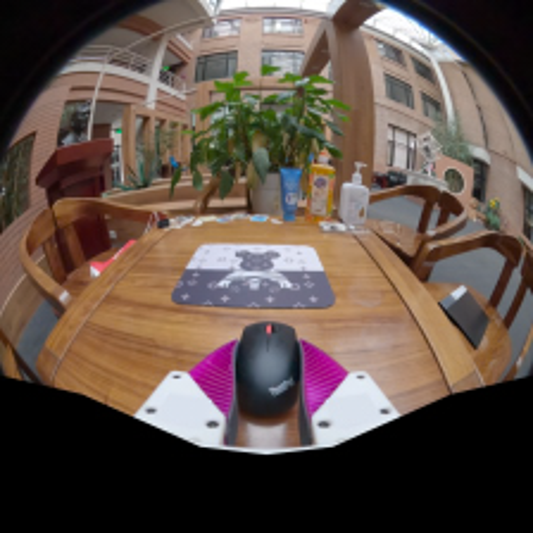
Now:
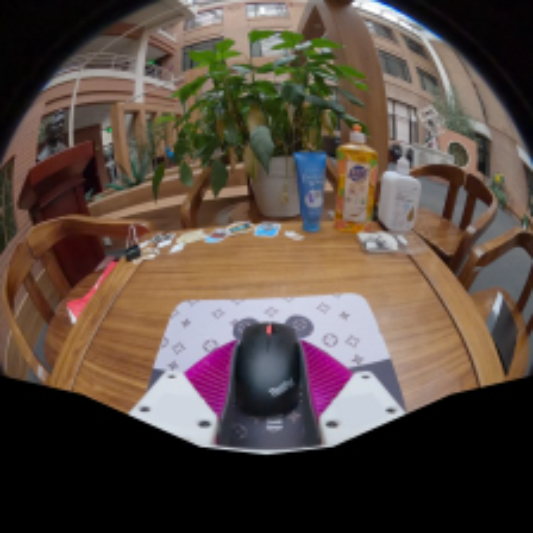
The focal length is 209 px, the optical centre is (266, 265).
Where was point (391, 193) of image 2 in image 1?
[346, 197]
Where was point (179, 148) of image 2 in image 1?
[194, 159]
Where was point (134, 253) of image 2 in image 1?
[165, 223]
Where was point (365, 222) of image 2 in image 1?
[326, 215]
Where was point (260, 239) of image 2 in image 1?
[254, 222]
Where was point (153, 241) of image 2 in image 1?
[177, 219]
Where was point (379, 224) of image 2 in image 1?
[338, 219]
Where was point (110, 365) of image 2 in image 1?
[151, 271]
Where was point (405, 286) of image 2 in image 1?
[344, 247]
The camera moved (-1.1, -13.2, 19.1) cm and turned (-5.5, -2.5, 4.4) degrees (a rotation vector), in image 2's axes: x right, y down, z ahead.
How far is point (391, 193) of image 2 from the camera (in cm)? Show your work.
Match in image 1: (346, 197)
Lens distortion: too large to triangulate
Depth ≈ 35.6 cm
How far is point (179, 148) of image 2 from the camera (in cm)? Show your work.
Match in image 1: (194, 159)
Lens distortion: too large to triangulate
Depth ≈ 80.0 cm
